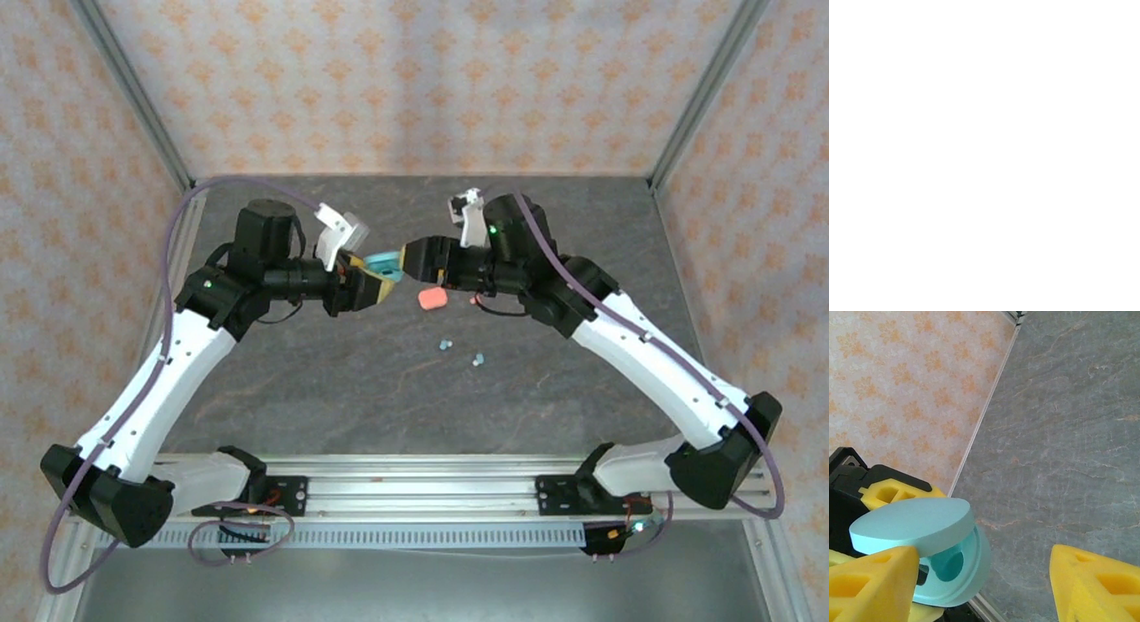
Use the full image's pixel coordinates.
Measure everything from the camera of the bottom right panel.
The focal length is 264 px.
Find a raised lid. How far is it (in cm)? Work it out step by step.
Pixel: (912, 524)
Edges: (849, 530), (974, 525)
Apparent size = √((974 - 849)² + (530 - 525)²) = 125 px
Actual size ≈ 5.3 cm
Depth = focal length × actual size / apparent size = 264 × 5.3 / 125 = 11.2 cm
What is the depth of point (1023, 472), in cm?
54.3
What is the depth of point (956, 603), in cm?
10.7
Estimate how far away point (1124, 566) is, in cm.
7.3
